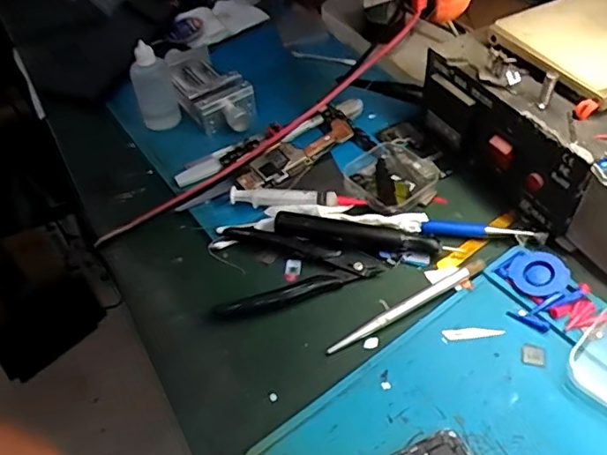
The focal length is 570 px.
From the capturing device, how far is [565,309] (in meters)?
0.38

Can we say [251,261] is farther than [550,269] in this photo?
Yes

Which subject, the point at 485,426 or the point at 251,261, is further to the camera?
the point at 251,261

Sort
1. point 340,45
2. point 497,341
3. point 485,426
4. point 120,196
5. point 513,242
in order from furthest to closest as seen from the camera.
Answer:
point 340,45 → point 120,196 → point 513,242 → point 497,341 → point 485,426

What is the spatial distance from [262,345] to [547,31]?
0.33 metres

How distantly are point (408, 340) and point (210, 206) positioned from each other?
0.20 metres

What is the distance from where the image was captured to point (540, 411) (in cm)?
34.5

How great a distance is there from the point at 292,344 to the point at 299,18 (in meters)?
0.41

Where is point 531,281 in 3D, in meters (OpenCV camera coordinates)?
(0.157, 0.037, 0.396)

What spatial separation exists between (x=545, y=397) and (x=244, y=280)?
0.22 metres

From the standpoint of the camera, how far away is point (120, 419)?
1195 mm

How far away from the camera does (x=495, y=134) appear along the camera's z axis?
42.6 centimetres

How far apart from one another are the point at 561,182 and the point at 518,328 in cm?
10.4

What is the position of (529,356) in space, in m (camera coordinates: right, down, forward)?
(0.145, 0.083, 0.367)

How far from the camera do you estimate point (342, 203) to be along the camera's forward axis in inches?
18.03

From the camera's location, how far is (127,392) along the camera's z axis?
1.21 m

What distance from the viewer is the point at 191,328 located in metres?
0.40

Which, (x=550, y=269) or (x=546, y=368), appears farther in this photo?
(x=550, y=269)

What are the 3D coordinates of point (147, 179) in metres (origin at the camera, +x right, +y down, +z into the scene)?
(-0.138, -0.043, 0.509)

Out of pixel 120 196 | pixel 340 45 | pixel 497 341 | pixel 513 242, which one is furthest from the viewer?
pixel 340 45

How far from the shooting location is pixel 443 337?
0.38 m

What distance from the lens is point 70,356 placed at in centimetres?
123.2

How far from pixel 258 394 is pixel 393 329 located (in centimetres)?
10.0
